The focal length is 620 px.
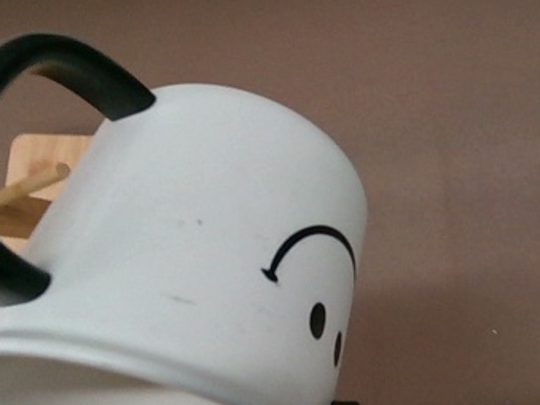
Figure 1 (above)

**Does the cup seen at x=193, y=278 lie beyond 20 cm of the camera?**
no

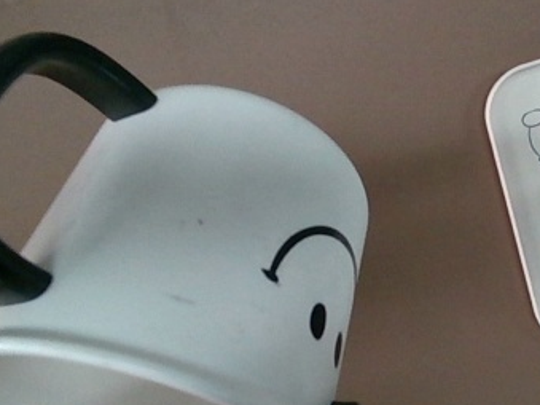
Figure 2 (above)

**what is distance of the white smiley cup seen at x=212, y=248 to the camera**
~13.0 cm

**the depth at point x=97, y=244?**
~12.9 cm

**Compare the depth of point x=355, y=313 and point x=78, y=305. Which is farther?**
point x=355, y=313

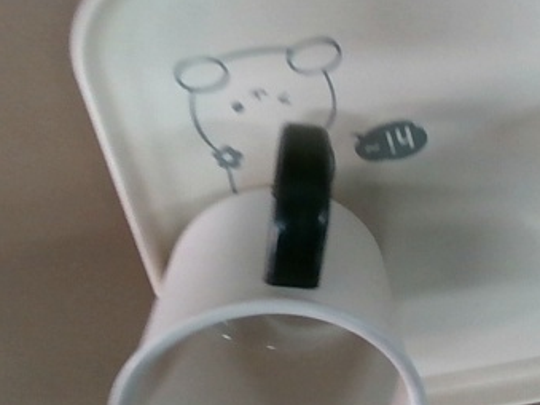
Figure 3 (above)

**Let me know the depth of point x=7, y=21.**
~22.5 cm

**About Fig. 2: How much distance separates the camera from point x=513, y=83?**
~42.1 cm

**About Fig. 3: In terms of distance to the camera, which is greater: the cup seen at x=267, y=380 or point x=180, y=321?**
the cup seen at x=267, y=380

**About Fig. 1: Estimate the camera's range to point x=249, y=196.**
~13.9 cm

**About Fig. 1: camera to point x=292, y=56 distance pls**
~52.3 cm

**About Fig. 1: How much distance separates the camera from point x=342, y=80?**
~50.6 cm

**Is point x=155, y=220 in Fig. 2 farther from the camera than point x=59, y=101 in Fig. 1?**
no

